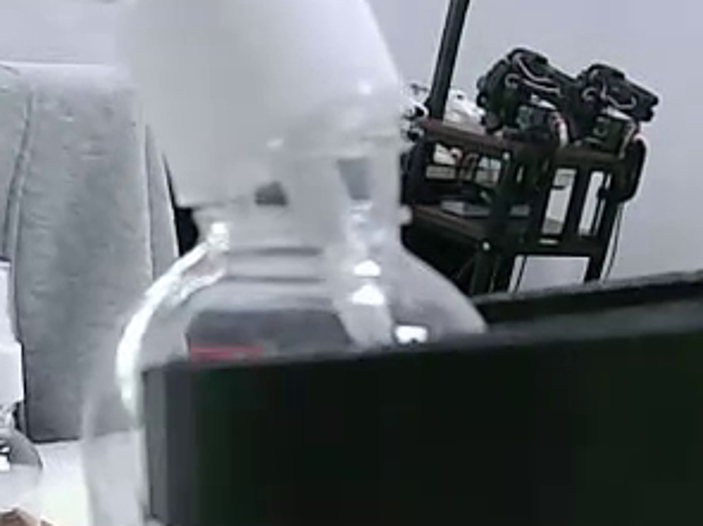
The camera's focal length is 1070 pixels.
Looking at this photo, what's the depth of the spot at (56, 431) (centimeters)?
54.2 centimeters
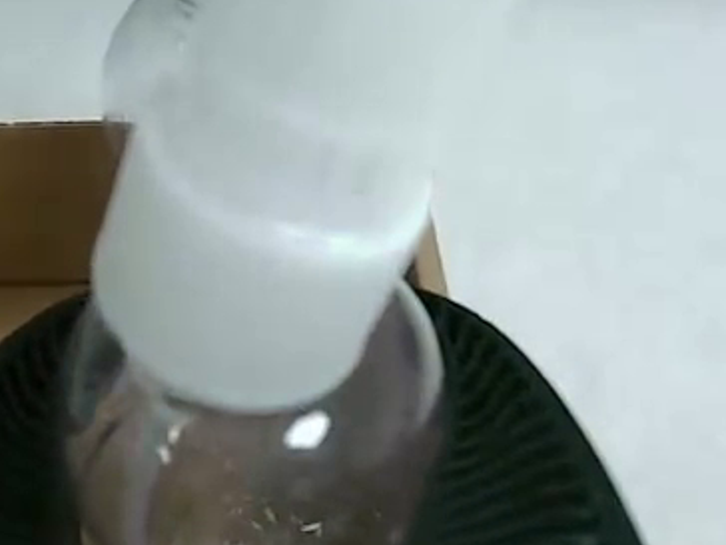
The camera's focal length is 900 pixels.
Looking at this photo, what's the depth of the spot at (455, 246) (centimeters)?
21.5 centimeters
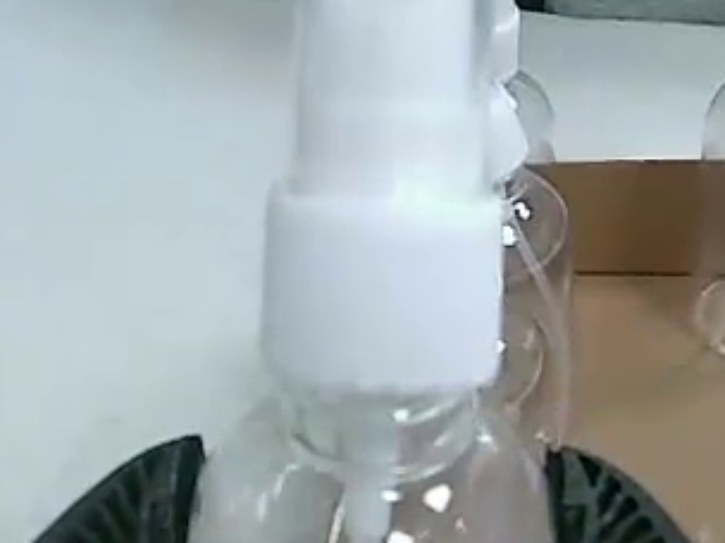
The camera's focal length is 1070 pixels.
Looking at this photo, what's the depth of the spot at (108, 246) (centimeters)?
45.5 centimeters
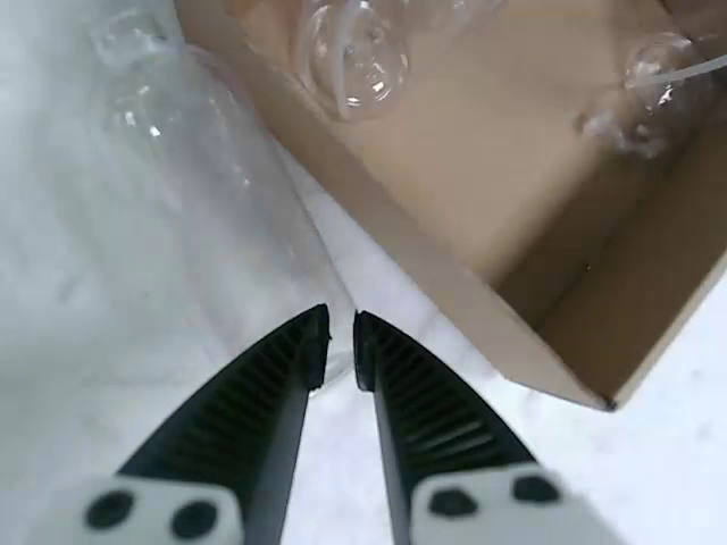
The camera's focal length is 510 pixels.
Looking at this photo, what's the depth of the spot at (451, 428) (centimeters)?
9.4 centimeters
